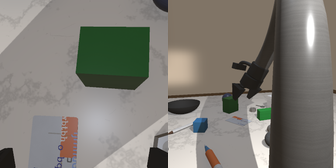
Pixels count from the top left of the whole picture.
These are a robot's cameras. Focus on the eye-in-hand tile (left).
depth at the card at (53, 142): 18 cm
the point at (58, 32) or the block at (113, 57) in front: The block at (113, 57)
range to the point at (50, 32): 21 cm
